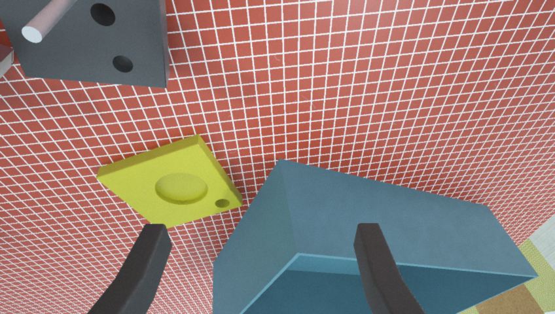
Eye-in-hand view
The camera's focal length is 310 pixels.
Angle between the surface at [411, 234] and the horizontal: 90°
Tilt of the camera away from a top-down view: 46°
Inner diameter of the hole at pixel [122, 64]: 1 cm
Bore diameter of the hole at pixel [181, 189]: 4 cm
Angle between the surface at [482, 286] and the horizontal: 90°
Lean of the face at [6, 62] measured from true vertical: 0°
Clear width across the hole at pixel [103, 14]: 1 cm
